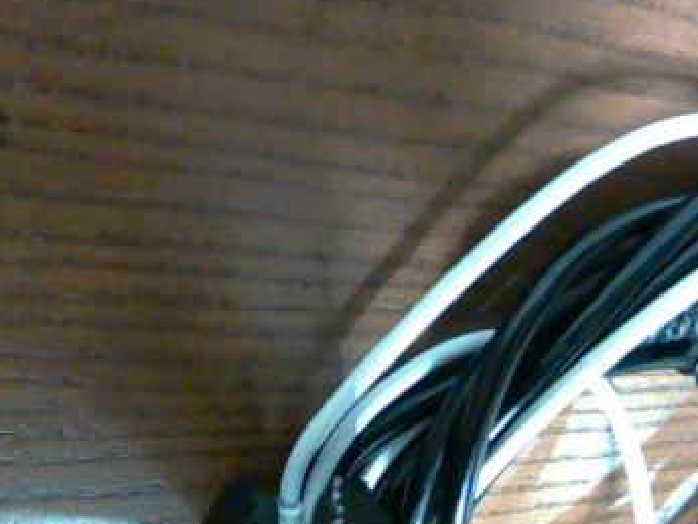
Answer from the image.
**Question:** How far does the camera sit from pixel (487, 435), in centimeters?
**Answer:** Approximately 9.4 cm.

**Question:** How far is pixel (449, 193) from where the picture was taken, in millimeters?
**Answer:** Approximately 92 mm.

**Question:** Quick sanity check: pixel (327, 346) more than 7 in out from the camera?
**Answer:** No.

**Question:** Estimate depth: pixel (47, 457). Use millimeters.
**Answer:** Approximately 80 mm.

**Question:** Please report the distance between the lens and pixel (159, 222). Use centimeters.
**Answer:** Approximately 7.7 cm.

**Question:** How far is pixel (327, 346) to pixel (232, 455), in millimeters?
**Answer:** Approximately 21 mm.

